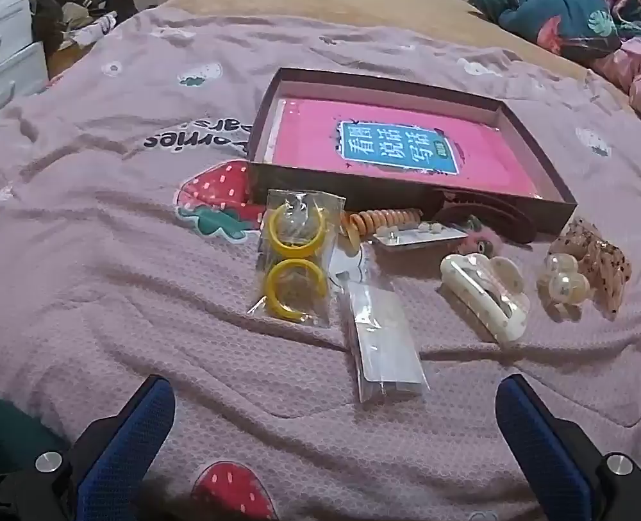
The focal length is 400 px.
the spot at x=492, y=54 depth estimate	0.653 metres
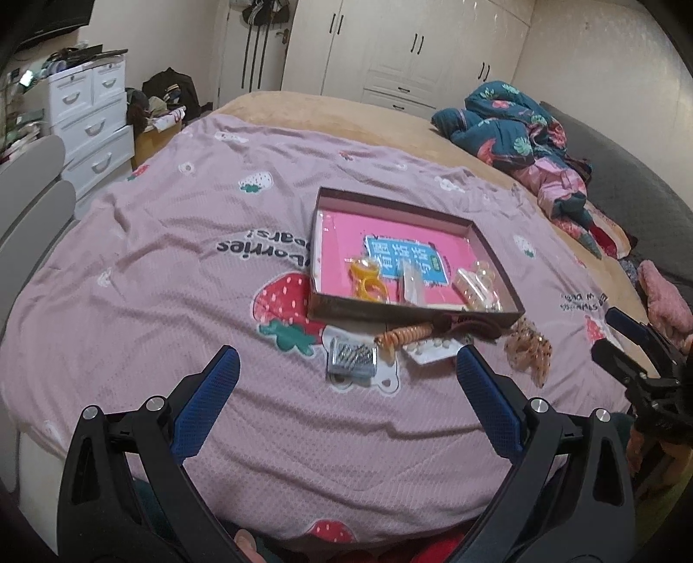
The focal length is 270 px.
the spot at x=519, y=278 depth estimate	0.430 metres
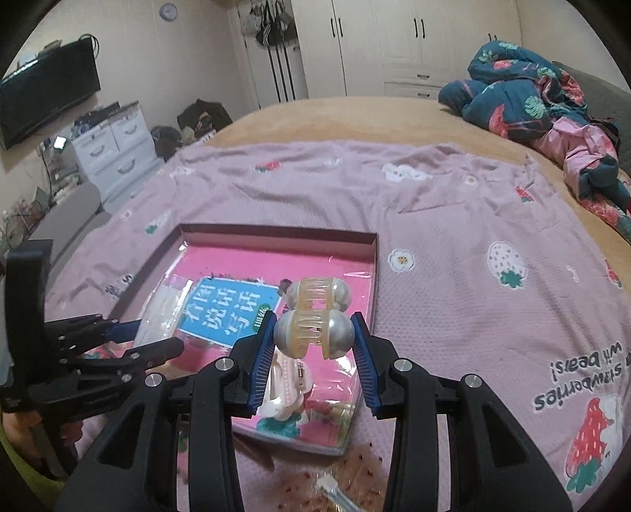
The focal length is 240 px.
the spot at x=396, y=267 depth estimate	0.269 metres
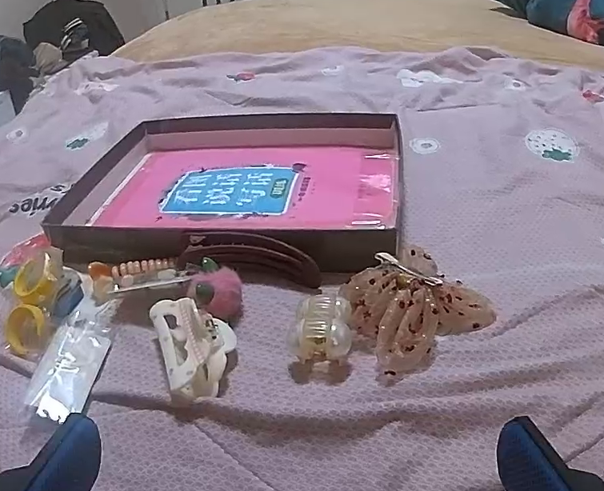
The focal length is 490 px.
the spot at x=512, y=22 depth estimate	1.189 metres
